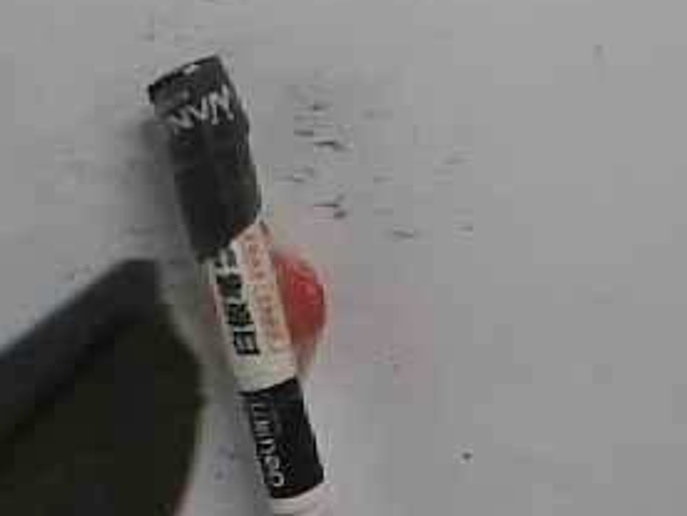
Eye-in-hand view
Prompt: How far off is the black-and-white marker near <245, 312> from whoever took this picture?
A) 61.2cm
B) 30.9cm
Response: B

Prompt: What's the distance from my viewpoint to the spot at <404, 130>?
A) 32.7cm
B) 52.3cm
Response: A

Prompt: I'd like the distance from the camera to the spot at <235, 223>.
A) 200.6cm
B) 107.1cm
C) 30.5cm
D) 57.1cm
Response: C

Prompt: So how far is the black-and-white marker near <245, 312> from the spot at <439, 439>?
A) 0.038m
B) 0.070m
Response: B

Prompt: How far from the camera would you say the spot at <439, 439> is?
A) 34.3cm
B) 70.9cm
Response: A

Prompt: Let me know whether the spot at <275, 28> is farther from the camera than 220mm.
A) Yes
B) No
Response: A

